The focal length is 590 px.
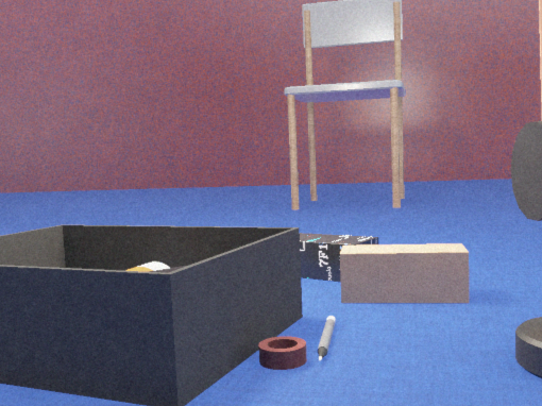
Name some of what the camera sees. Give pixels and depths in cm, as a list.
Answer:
- box (405,273): 82.8 cm
- marker (326,337): 66.2 cm

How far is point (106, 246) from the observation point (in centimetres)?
90.3

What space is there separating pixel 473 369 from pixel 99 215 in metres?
2.01

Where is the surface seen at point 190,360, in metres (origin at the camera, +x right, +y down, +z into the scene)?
(-0.072, 0.142, 0.534)

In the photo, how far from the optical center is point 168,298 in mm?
509

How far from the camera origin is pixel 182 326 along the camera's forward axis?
52.2cm

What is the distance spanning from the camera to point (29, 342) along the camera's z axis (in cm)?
58.0

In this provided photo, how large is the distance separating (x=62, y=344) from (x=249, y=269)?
0.656ft

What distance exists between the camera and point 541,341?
1.777 ft

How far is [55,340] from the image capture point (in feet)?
1.86

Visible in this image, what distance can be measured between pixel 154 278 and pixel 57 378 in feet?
0.51

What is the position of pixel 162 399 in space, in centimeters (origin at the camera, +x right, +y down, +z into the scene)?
(-9.5, 17.2, 52.2)

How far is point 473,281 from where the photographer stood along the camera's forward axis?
0.95 metres

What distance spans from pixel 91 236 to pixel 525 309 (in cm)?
63.0

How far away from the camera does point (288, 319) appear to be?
2.439 ft
